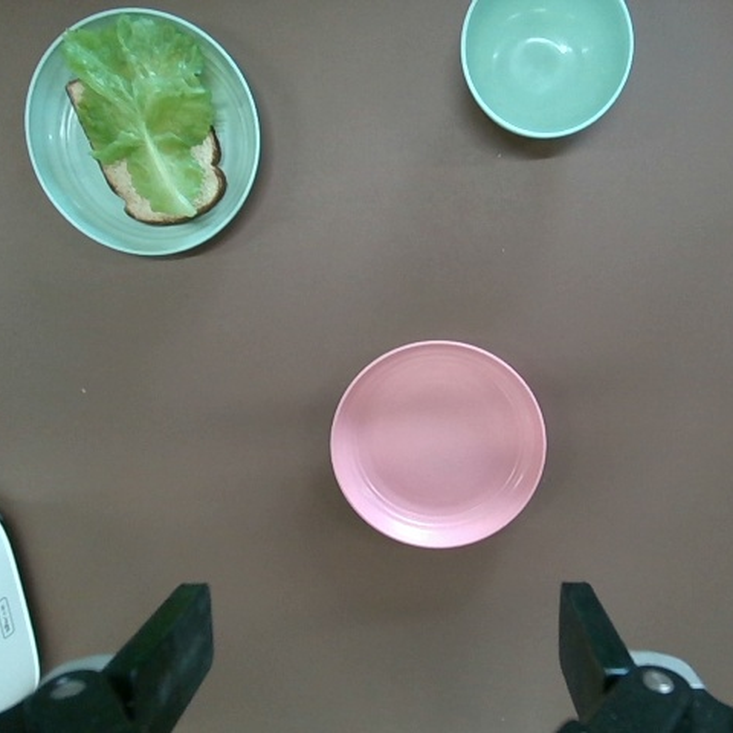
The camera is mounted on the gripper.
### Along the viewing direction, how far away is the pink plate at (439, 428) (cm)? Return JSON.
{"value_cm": 56.3}

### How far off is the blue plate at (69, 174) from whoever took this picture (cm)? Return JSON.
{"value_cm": 51.6}

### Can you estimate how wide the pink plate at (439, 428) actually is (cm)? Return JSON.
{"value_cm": 19.6}

